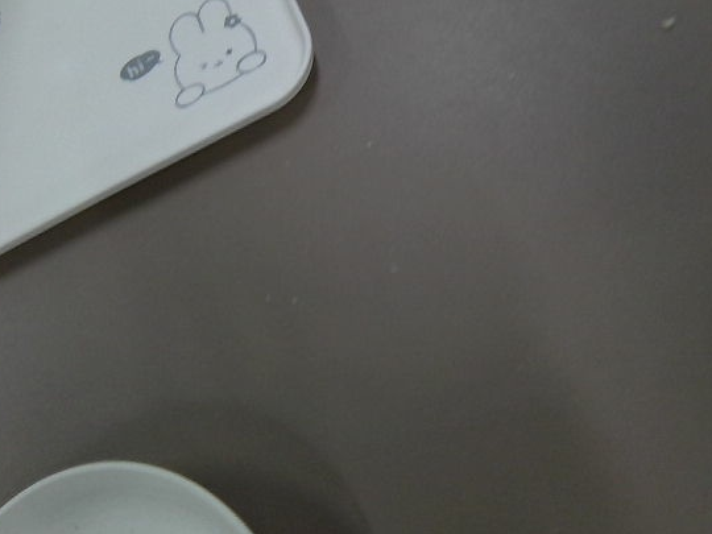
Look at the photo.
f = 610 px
For this image, determine the depth of the surface at <641, 214>. Answer in centimeters.
About 27.2 centimetres.

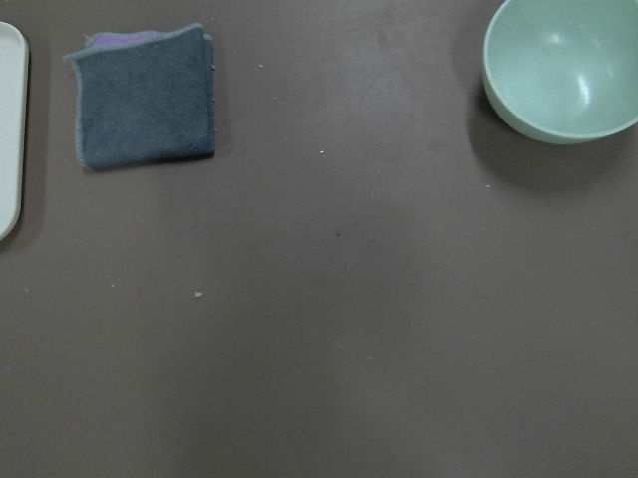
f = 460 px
For this image, determine the depth of the surface at <490, 240>. Answer in centimeters.
About 38.0 centimetres.

